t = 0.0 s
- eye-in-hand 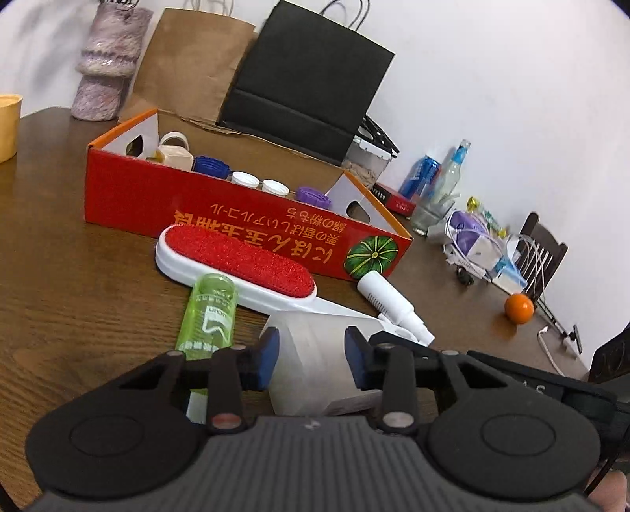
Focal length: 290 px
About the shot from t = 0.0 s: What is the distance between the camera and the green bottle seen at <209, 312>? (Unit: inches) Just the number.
6.5
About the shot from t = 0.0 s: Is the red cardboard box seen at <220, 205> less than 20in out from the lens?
yep
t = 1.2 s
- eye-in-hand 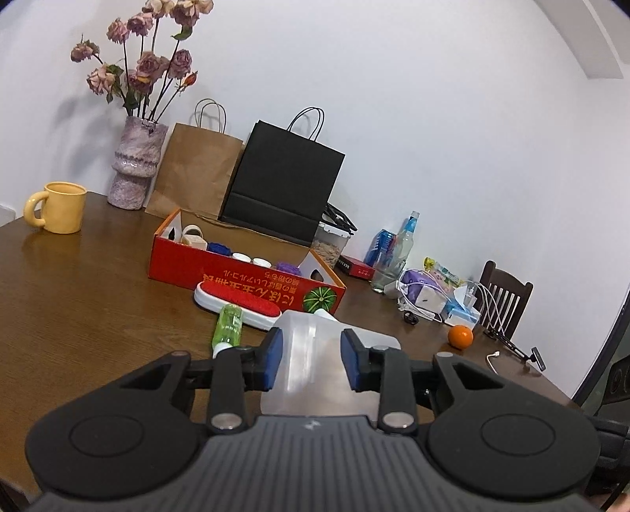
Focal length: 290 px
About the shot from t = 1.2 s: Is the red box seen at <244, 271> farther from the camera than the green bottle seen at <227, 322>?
yep
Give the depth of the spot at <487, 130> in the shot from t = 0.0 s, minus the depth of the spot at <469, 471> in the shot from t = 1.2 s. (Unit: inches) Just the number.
26.4
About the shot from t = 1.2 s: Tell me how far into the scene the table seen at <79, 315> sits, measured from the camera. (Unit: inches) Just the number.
10.2
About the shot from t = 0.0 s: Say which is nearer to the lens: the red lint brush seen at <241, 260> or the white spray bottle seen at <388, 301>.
red lint brush
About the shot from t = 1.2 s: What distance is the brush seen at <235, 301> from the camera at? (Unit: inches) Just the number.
15.8
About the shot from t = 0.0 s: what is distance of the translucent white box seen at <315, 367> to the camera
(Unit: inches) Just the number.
5.4
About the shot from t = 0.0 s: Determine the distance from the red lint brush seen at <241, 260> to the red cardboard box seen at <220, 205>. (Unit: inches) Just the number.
2.0
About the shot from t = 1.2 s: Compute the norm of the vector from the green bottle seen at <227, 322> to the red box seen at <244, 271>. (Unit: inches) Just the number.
4.7
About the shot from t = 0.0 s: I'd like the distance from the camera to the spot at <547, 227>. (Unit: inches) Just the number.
39.6
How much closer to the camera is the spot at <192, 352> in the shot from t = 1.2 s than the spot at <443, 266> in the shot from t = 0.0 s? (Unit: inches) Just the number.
9.1
